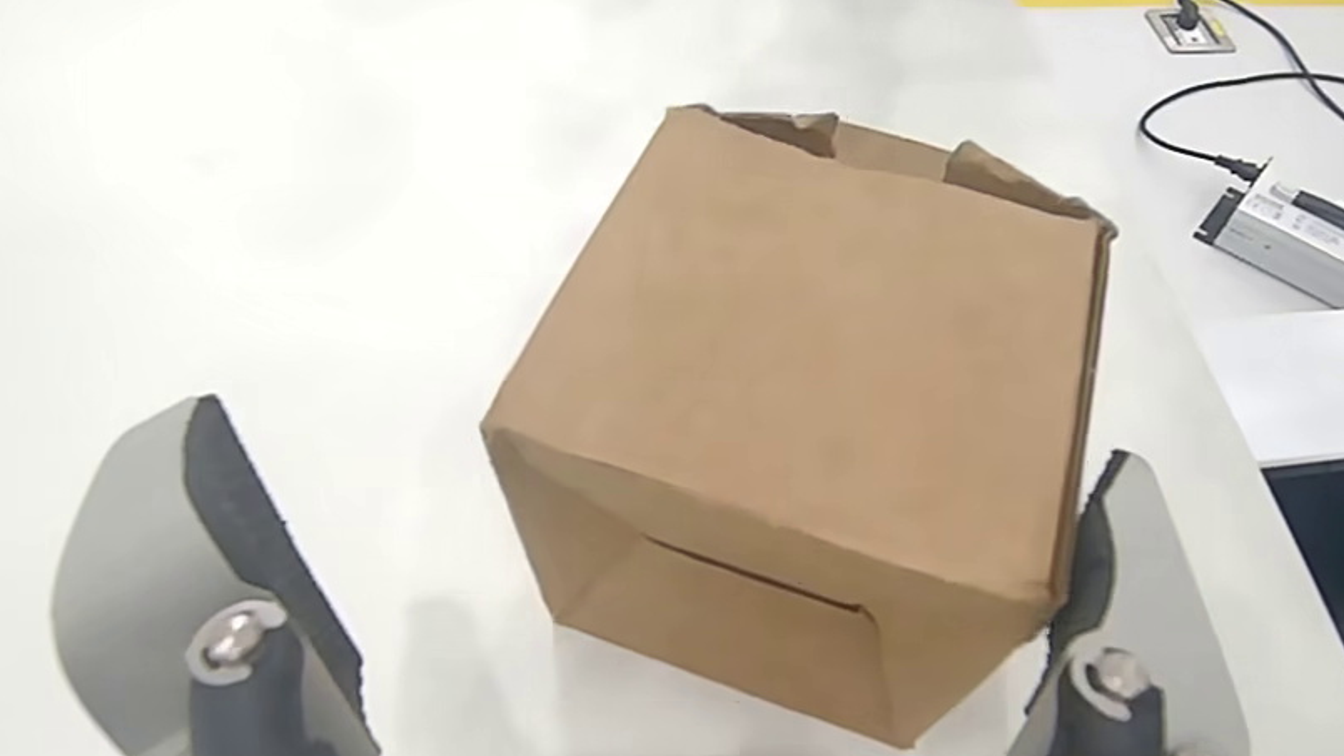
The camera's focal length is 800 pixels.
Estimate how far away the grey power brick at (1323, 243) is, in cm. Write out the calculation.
True size ≈ 12.3 cm
Endpoints: (1300, 290), (1343, 206)
Size in pixels = √((1343 - 1300)² + (290 - 206)²) = 94 px
Distance = focal length × true size / size in pixels = 800 × 12.3 / 94 = 104.7 cm
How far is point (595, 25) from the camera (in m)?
0.309
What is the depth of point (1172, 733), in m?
0.080
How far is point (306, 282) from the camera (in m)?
0.235
